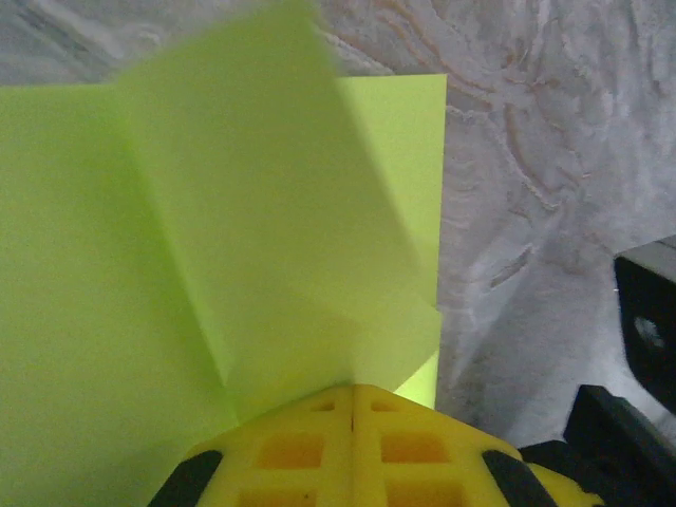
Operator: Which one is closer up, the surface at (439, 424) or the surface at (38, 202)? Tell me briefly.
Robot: Closer: the surface at (38, 202)
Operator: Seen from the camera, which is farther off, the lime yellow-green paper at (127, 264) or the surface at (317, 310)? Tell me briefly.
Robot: Probably the surface at (317, 310).
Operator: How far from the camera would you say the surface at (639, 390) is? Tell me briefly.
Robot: Roughly 0.321 m.
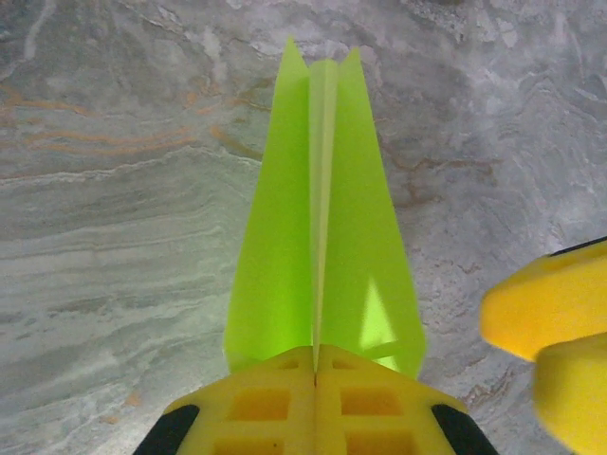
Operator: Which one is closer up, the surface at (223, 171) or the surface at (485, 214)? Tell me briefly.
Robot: Closer: the surface at (223, 171)
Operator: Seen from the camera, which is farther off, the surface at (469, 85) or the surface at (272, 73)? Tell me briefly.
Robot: Probably the surface at (469, 85).
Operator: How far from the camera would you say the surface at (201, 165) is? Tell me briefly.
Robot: Roughly 0.119 m.
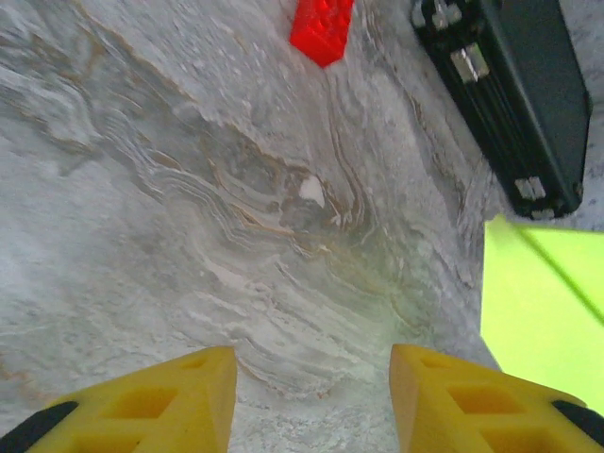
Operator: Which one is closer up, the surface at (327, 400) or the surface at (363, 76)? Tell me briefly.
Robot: Closer: the surface at (327, 400)
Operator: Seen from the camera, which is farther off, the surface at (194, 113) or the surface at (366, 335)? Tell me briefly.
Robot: Probably the surface at (366, 335).
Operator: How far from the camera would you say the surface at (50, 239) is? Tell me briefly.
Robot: Roughly 0.143 m.
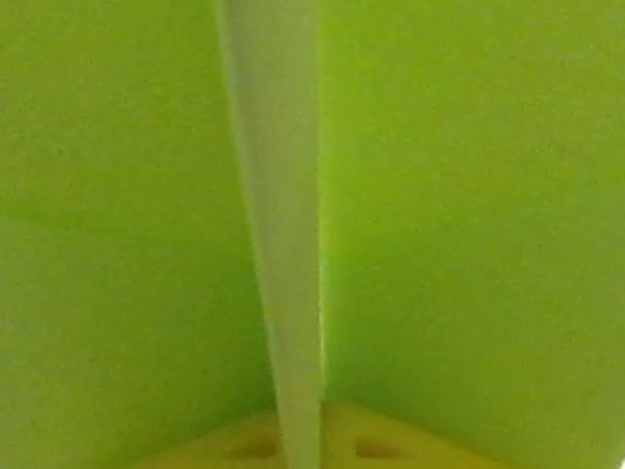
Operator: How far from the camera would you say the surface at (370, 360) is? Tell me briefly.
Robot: Roughly 0.087 m.
